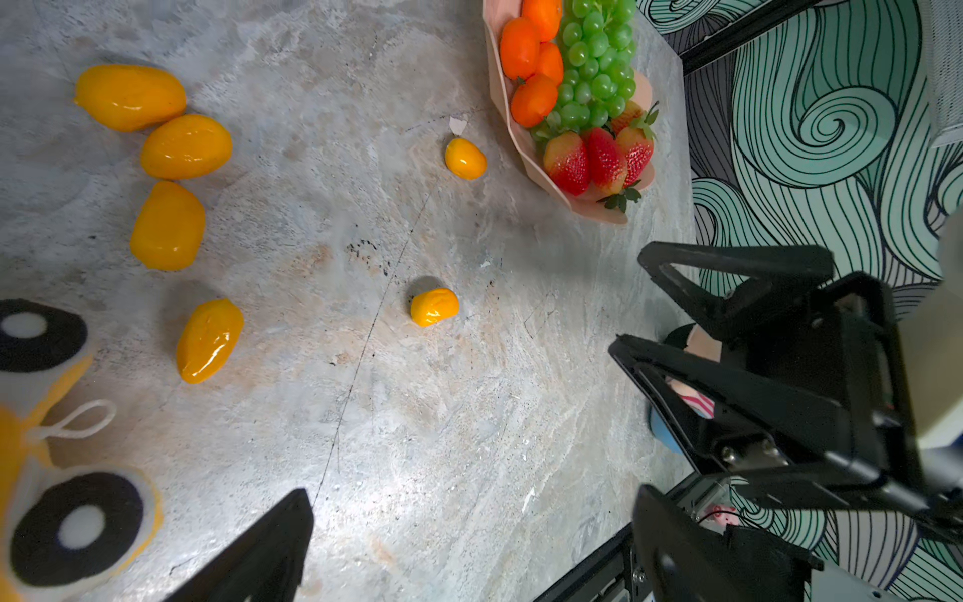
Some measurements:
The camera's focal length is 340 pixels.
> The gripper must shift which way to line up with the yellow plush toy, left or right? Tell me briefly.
From the hand's current position, the yellow plush toy is to the left.
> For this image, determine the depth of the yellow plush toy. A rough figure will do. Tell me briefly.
In this image, the depth of the yellow plush toy is roughly 11 centimeters.
